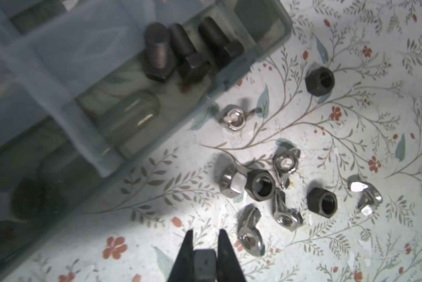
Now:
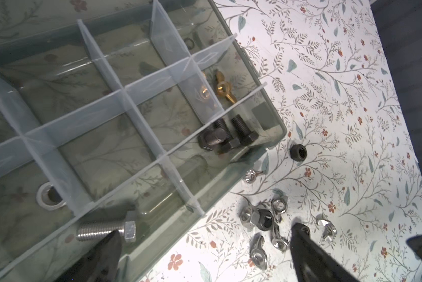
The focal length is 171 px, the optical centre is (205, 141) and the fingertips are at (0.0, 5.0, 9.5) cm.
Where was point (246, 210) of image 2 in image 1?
[228, 172]
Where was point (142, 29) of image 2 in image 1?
out of view
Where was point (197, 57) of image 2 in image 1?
out of view
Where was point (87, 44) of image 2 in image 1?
out of view
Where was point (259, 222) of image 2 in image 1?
[250, 189]
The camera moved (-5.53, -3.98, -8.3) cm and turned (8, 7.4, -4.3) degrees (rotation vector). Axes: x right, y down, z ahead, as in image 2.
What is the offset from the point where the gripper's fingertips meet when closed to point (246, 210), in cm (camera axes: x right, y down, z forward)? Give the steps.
Match in image 1: (228, 172)
Lens distortion: small
With the camera's turn undone = (228, 172) rotated by (-8, -7.4, 4.3) degrees = (203, 198)
Shift in x = 203 − 246 = -43 px
Pixels from centre = 203 − 205 = -2 px
Depth = (focal length × move right − pixels from centre × move ahead) ÷ shift = (171 × (-5.53) − (-2) × (-8.3)) ÷ (-43) = (-945.63 − 16.6) ÷ (-43) = -962.23 ÷ (-43) = 22.4 cm
Right of the camera ≈ 5.5 cm
Down from the camera ≈ 8.5 cm
Offset = (right, down, depth) − fingertips = (5.5, 8.5, 22.4) − (0.0, 5.0, 9.5) = (5.5, 3.5, 12.9) cm
Would closing now pinch that exact spot? no
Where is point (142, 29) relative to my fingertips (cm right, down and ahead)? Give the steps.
Match in image 1: out of view, so can't triangulate
Depth ≈ 20.7 cm
Right of the camera ≈ -7.6 cm
Down from the camera ≈ -12.7 cm
Offset = (right, down, depth) − fingertips = (-7.6, -12.7, 20.7) − (0.0, 5.0, 9.5) = (-7.6, -17.7, 11.2) cm
Would closing now pinch that exact spot? no
